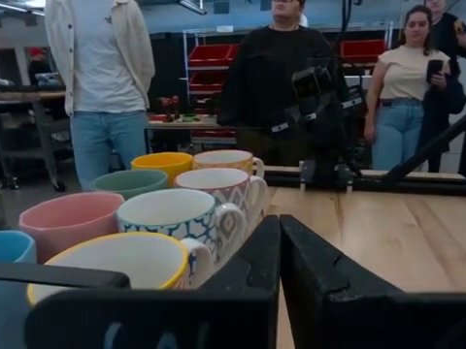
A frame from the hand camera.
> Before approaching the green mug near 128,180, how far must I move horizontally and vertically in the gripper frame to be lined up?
left by 0.175m, then down by 0.087m
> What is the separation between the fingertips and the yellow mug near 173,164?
around 0.363m
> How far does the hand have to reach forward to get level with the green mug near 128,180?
around 0.284m
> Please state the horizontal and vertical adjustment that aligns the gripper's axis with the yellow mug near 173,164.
left by 0.127m, then down by 0.080m
